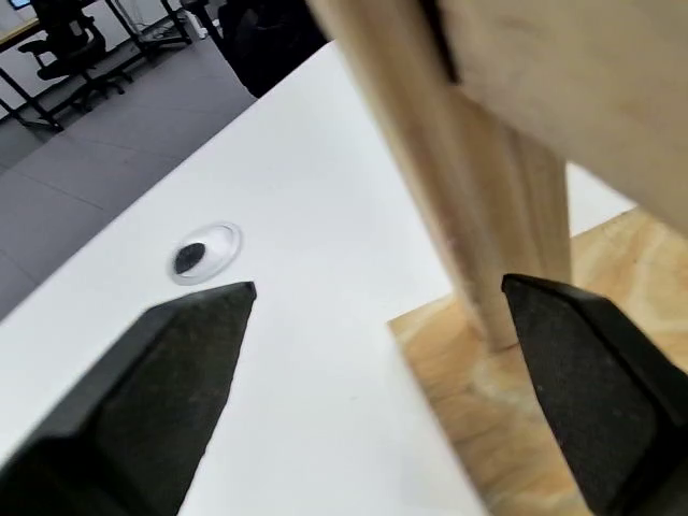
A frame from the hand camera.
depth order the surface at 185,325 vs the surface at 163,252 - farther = the surface at 163,252
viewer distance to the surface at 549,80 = 6 cm
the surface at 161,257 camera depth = 30 cm
